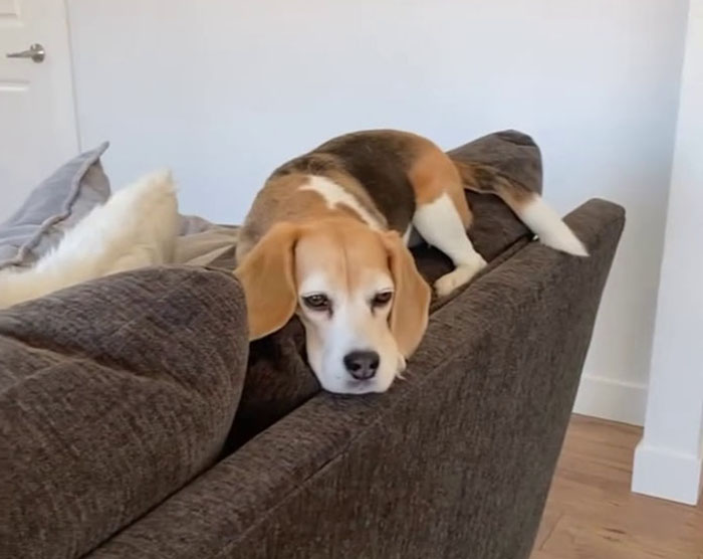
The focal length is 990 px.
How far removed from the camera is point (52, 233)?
1501mm

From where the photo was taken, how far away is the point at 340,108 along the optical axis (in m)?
2.98

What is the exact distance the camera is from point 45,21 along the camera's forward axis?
339 centimetres

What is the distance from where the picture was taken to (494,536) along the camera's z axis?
1419 mm

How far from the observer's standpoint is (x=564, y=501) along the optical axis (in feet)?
7.82

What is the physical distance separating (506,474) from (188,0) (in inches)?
86.9

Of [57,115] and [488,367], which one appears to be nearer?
[488,367]

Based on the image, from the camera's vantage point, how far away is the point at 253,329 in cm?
110

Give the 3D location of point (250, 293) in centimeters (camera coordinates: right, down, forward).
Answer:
(-12, 2, 117)

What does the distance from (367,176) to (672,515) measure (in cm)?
118

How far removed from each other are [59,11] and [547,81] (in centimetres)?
171

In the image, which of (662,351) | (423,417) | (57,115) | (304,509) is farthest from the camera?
(57,115)

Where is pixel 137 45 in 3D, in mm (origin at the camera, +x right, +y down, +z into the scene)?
(-711, -775, 3277)

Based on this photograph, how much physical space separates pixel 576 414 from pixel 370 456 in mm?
2011

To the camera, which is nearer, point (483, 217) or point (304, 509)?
point (304, 509)

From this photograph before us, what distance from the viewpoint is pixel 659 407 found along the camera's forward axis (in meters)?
2.39

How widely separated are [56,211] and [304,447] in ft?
3.00

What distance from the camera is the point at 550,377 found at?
4.98 feet

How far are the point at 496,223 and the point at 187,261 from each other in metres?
0.55

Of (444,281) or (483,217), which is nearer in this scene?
(444,281)

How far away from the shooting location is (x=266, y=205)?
162 cm

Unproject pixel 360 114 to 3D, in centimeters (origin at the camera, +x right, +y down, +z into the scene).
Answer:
(3, -49, 296)

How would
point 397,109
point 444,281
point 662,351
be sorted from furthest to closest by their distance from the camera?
point 397,109 > point 662,351 > point 444,281
